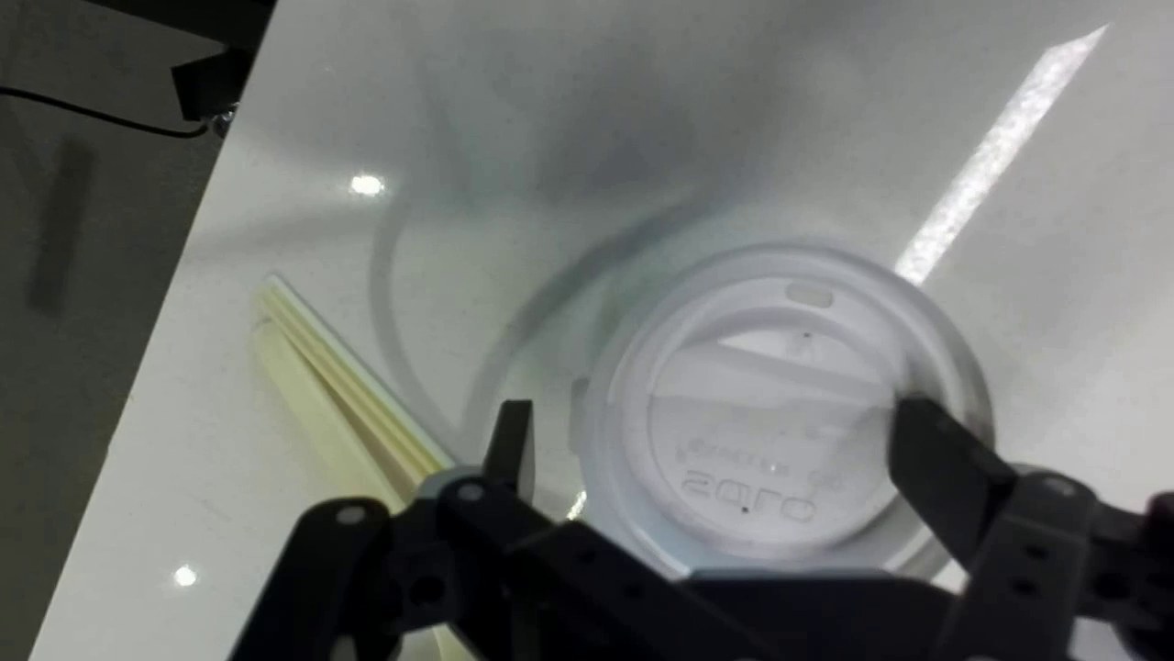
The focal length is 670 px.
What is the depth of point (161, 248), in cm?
119.5
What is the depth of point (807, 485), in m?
0.170
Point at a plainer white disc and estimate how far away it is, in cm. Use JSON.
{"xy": [759, 370], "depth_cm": 16.6}
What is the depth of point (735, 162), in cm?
15.9
